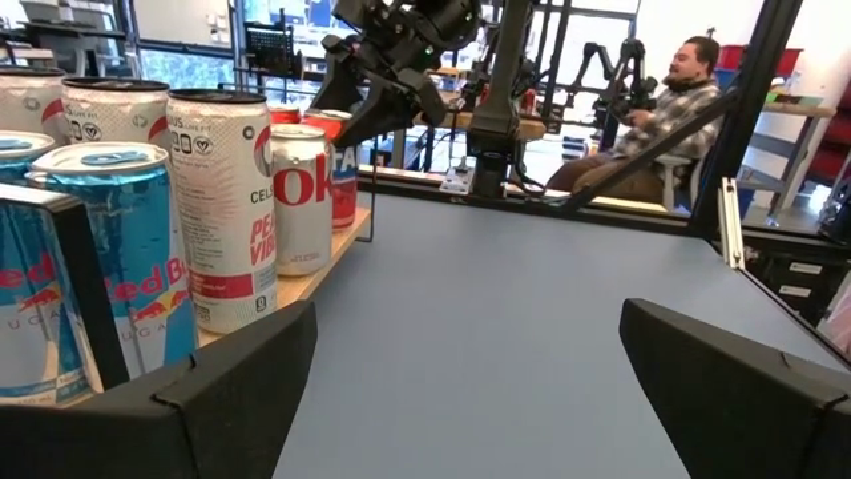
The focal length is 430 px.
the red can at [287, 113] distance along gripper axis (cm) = 34.7
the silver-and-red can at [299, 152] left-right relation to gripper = left
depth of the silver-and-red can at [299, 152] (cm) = 33.1
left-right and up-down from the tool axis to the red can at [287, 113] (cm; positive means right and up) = (-15.2, +3.2)
